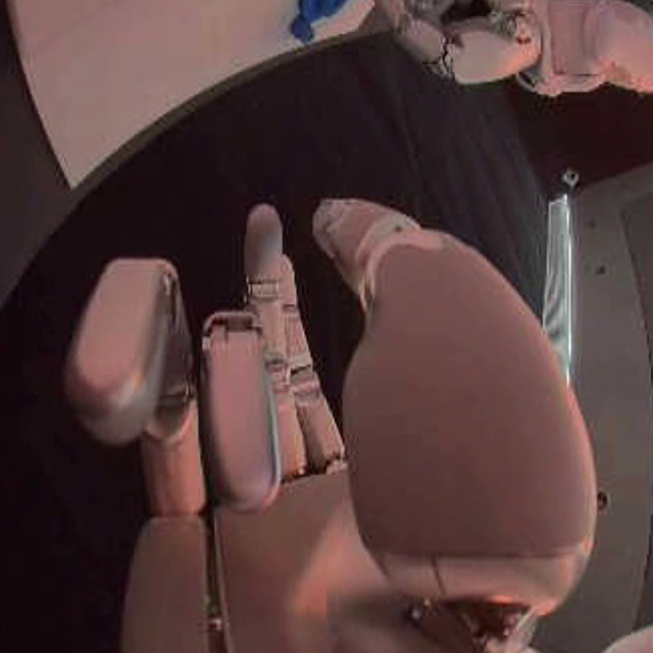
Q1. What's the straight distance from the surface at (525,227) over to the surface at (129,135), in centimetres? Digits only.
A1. 219.7

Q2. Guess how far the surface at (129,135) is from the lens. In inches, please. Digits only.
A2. 6.2

